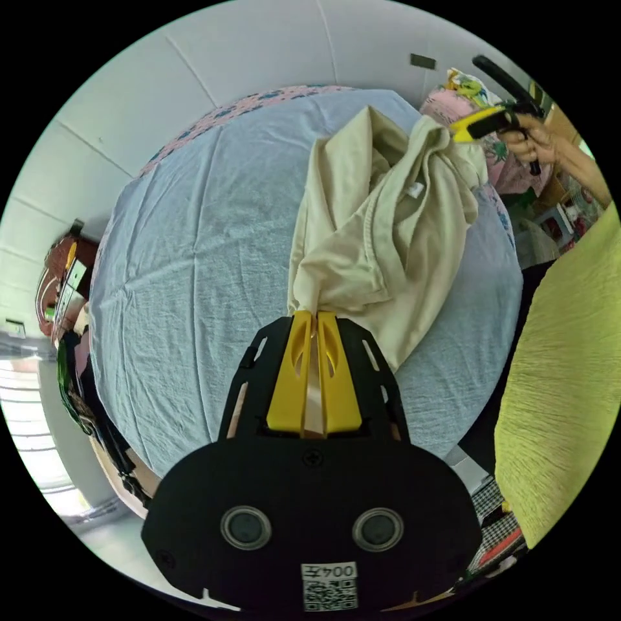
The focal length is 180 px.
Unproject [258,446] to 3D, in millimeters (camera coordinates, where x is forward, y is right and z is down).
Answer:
(48, -18, 42)

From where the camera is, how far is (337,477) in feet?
0.13

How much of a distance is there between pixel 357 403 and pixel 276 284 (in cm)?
26.8

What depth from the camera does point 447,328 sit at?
0.836 ft

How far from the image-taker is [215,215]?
1.154 feet

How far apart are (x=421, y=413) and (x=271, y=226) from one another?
432 mm

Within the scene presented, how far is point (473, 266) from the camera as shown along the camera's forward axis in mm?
254

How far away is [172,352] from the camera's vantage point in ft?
1.09

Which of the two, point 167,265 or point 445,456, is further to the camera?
point 167,265

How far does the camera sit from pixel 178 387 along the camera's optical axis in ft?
1.05

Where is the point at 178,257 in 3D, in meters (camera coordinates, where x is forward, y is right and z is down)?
(0.356, -0.329, -0.141)

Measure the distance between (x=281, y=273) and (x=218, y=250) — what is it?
16.0 cm

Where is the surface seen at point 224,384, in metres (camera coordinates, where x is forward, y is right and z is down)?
(0.303, -0.167, 0.129)

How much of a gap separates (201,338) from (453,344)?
1.521 feet

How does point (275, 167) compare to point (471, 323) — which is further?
point (275, 167)

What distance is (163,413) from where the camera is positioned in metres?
0.32

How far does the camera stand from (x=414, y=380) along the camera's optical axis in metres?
0.26

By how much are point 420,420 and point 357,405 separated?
0.917 feet

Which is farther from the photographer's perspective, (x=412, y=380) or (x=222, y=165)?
(x=222, y=165)

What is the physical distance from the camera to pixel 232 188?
1.167ft

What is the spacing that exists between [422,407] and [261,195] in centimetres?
51.4
